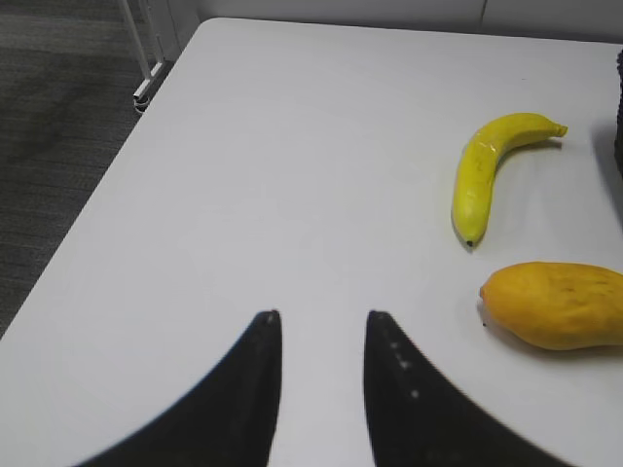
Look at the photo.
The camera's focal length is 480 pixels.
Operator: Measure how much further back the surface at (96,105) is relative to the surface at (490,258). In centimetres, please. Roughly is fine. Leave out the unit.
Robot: 136
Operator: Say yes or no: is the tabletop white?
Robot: yes
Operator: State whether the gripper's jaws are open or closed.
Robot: open
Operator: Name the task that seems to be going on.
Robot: picking up items from a table
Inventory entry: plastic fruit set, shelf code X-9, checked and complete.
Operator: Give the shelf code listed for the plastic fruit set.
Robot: The shelf code is X-9.
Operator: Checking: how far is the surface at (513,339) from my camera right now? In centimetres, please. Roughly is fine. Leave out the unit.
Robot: 34
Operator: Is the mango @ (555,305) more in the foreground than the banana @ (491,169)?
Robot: Yes
